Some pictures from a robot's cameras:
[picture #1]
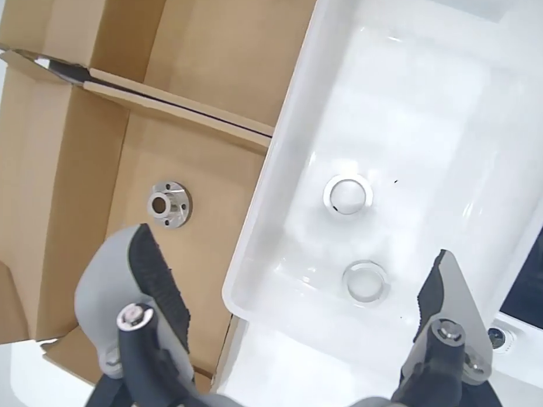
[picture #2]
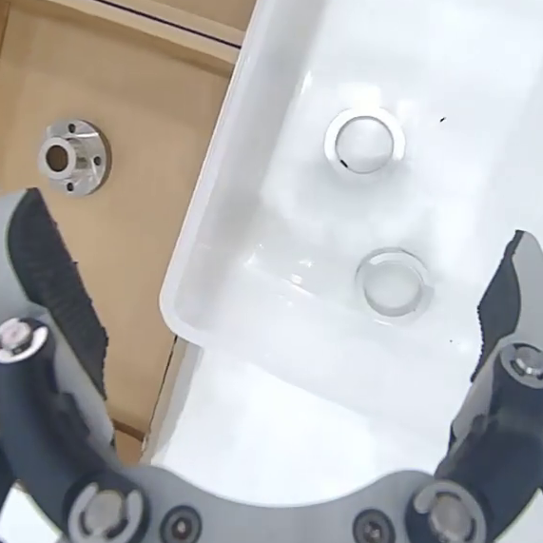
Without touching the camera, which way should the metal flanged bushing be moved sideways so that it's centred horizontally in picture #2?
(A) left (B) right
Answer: B
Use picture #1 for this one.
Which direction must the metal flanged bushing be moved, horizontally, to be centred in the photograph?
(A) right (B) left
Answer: A
